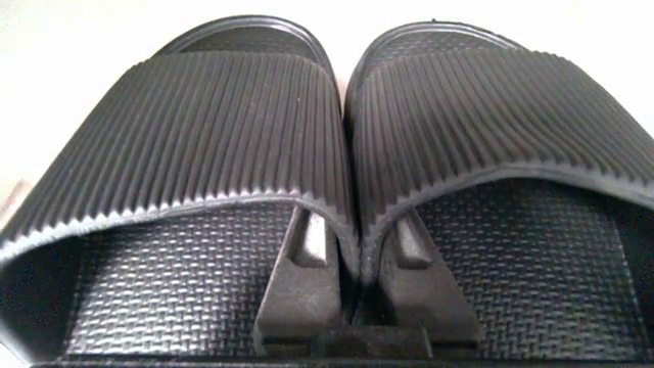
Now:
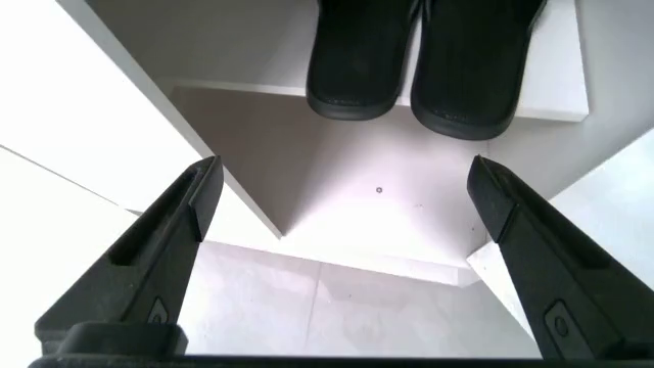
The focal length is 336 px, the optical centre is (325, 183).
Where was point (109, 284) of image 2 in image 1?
on the gripper
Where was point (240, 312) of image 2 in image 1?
out of view
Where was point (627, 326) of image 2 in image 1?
on the gripper
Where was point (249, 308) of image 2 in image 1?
out of view
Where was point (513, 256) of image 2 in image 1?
on the gripper
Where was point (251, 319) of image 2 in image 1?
out of view
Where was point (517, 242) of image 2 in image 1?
on the gripper
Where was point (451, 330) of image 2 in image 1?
out of view
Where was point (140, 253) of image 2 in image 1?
on the gripper
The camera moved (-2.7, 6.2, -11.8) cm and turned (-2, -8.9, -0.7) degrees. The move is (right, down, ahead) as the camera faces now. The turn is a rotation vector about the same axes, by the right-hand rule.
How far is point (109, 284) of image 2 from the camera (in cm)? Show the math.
Match in image 1: it moves with the camera, so can't triangulate
Depth by eye ≈ 7.0 cm
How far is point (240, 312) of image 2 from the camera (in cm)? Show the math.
Match in image 1: out of view, so can't triangulate
Depth by eye ≈ 54.0 cm
